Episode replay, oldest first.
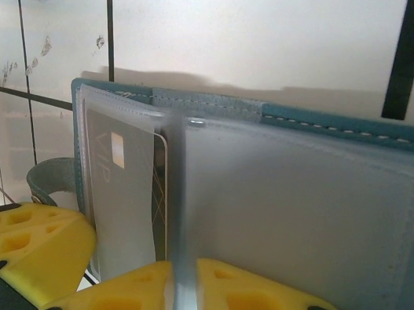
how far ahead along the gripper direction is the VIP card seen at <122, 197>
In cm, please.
2.6 centimetres
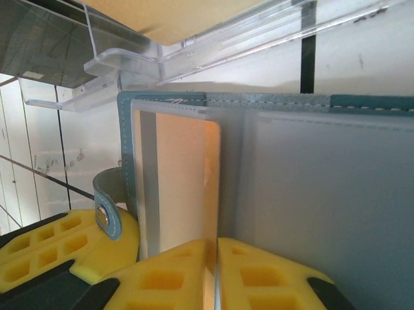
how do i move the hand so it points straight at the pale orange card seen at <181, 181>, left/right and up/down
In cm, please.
Left 1.2 centimetres / up 2.0 centimetres
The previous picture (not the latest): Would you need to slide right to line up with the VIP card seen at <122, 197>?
Nope
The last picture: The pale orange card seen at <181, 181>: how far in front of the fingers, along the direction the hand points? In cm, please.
1.6 centimetres
